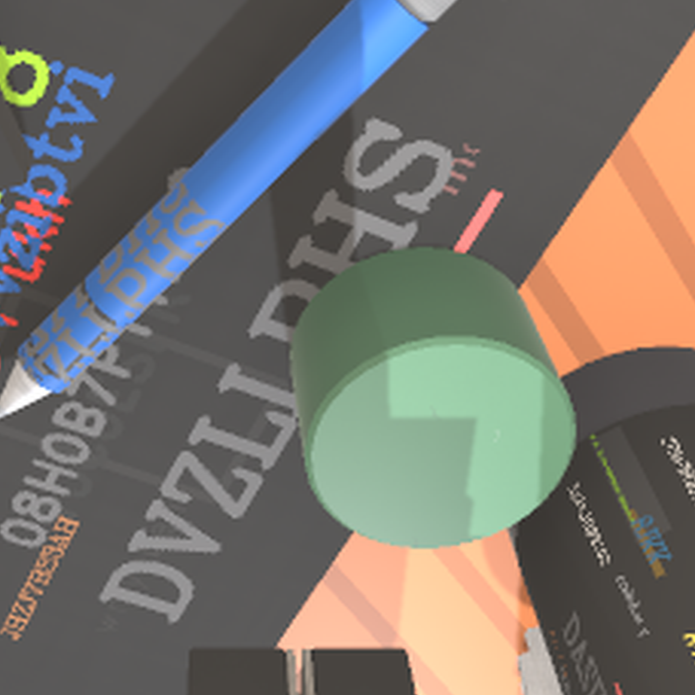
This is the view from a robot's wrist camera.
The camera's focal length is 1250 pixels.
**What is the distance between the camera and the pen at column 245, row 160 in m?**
Around 0.162 m.

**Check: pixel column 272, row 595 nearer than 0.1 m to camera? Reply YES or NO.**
NO

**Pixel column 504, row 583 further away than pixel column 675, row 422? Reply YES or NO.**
YES

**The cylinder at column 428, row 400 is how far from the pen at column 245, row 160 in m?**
The distance is about 0.040 m.

